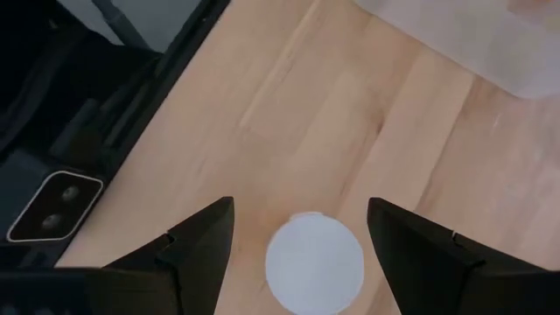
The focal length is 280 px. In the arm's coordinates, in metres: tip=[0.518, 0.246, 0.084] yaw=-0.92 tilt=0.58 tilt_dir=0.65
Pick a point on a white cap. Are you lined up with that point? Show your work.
White cap: at (315, 262)
Spot straight below the gripper: (301, 209)
Offset right in the image ≈ 0.006 m
Offset up in the image ≈ -0.023 m
Image right, in the arm's axes = (cos(yaw), sin(yaw)) = (cos(-0.92), sin(-0.92)) = (0.606, -0.796)
Image up, in the arm's axes = (-sin(yaw), cos(yaw)) = (0.796, 0.606)
Move = offset right * image right + offset up * image up = 0.006 * (0.606, -0.796) + (-0.023) * (0.796, 0.606) = (-0.015, -0.019) m
Goal = tip + move = (0.518, 0.246) + (-0.015, -0.019) = (0.503, 0.227) m
Distance to move = sqrt((-0.015)^2 + (-0.019)^2) = 0.024 m
Lined up (within 0.02 m)? 0.024 >= 0.02, so no
